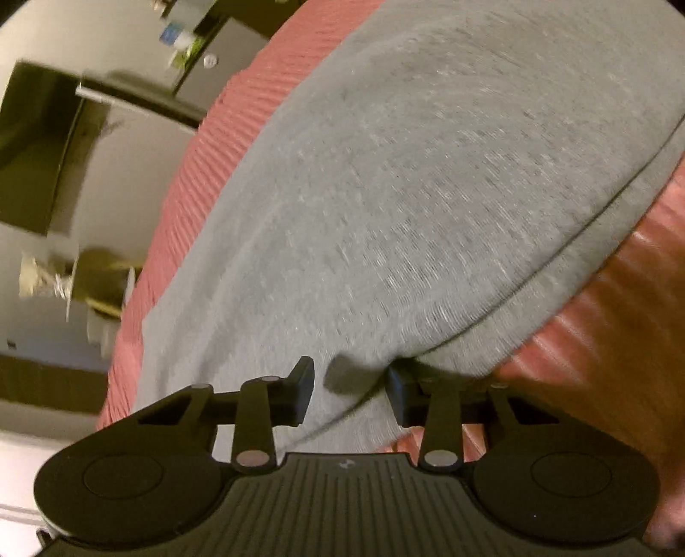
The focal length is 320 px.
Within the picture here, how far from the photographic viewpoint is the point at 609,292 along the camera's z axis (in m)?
0.093

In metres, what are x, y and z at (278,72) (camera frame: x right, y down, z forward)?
(-0.085, -0.269, 0.312)

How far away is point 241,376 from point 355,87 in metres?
0.237

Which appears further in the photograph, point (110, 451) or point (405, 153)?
point (405, 153)

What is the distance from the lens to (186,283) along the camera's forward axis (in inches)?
12.39

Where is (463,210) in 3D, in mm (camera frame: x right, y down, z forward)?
(53, -40, 140)

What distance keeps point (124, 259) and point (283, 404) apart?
91.47 inches

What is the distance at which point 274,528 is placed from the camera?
0.132 ft

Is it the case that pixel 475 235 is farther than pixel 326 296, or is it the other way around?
pixel 326 296

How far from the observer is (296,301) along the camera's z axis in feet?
0.667

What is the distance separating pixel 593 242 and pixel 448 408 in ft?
0.291

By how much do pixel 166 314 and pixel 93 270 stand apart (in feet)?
6.356

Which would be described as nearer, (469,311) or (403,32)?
(469,311)

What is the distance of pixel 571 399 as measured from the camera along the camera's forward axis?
3.78 inches

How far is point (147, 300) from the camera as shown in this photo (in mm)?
481

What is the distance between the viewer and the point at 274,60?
33.4 centimetres

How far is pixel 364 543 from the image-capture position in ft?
0.125

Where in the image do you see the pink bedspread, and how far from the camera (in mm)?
(201, 171), 392 mm
